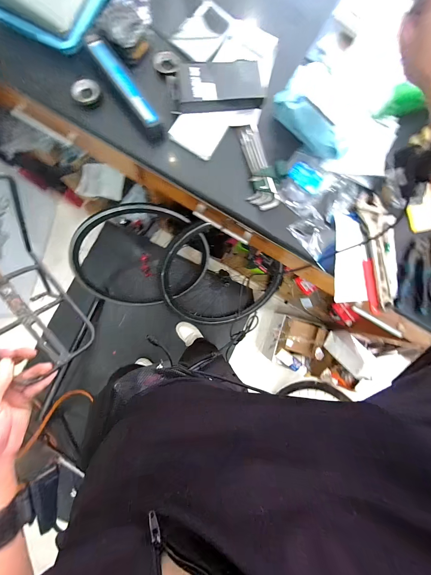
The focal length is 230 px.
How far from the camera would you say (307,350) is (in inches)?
48.98

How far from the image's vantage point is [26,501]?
297 mm

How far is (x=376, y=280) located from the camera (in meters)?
0.588

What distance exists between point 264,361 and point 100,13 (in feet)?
5.033

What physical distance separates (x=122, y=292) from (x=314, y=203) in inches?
46.99

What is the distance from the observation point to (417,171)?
31.5cm

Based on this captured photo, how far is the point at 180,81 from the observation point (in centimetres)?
53.9

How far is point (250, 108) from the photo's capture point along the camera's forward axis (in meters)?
0.557

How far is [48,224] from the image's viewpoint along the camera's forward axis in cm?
142.0

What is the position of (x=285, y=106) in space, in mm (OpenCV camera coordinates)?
(165, -427, 552)

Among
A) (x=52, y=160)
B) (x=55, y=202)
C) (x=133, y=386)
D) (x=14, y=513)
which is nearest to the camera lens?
(x=14, y=513)

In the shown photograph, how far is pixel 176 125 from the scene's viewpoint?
0.552 m

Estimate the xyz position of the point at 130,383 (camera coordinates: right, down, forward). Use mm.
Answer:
(-160, 181, 441)

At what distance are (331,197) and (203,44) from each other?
48.1 centimetres

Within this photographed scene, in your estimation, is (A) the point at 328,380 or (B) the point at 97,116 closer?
(B) the point at 97,116

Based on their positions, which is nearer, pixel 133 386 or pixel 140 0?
pixel 133 386

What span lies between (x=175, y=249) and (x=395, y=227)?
2.654 ft

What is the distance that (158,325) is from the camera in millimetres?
1505

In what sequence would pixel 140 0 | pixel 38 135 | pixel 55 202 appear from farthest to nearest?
pixel 55 202 → pixel 38 135 → pixel 140 0

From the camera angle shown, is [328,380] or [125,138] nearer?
[125,138]

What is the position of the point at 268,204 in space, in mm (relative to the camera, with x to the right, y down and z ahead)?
(132, -204, 579)

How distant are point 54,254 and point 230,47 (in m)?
1.353

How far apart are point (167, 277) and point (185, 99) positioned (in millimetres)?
753
